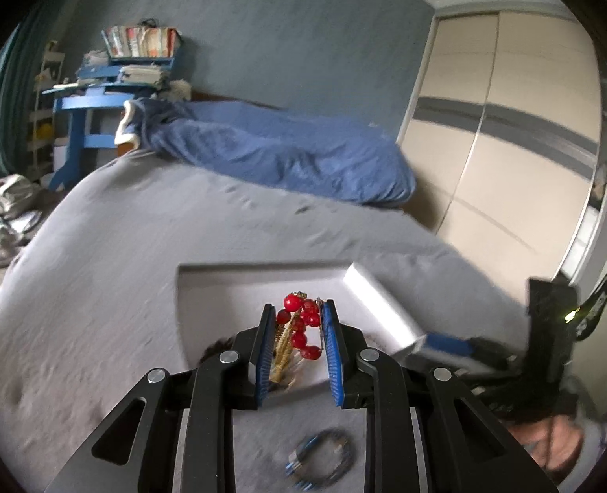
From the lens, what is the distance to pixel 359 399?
0.212 feet

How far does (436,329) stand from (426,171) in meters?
1.652

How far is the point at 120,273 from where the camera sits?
10.49 inches

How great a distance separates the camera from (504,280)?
101.1cm

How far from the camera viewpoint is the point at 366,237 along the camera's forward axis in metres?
0.689

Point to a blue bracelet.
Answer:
(320, 459)

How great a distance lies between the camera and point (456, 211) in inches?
54.59

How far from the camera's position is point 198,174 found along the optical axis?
774mm

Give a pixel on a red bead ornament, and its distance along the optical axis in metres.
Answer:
(300, 321), 0.134 metres

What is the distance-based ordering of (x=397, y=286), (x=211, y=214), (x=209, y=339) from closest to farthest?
(x=209, y=339) → (x=397, y=286) → (x=211, y=214)

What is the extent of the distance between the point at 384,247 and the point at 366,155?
1.931 feet

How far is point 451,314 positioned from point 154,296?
0.537 metres

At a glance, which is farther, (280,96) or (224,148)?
(280,96)

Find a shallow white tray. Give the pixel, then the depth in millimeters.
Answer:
[261,274], 344 millimeters

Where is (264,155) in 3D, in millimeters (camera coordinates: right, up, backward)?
(-157, 374, -938)

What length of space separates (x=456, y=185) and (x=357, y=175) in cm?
88.5

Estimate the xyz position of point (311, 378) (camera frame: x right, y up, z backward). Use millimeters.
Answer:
(9, -141, -232)

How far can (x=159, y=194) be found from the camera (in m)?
0.529

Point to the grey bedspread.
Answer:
[104,266]

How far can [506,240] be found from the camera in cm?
101.8

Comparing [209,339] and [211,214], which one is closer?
[209,339]
